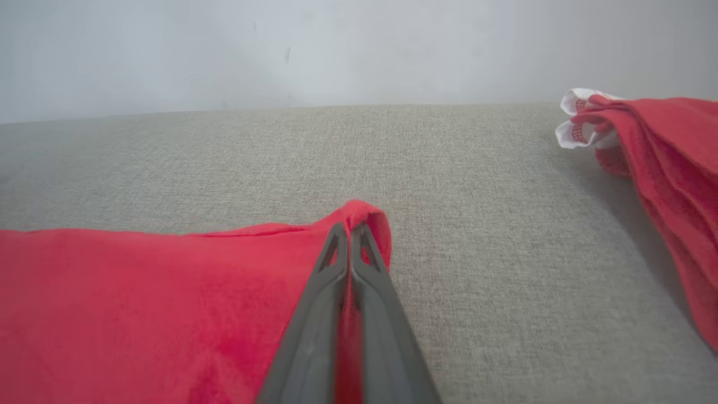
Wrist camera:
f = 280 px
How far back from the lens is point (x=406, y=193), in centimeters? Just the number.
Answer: 16.3
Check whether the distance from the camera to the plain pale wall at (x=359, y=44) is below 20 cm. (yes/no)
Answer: No.
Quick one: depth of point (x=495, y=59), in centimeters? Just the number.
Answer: 35.3
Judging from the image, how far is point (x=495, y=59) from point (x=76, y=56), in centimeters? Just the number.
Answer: 59.7
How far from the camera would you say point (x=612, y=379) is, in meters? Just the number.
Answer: 0.095
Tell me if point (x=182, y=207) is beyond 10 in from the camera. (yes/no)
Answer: No.
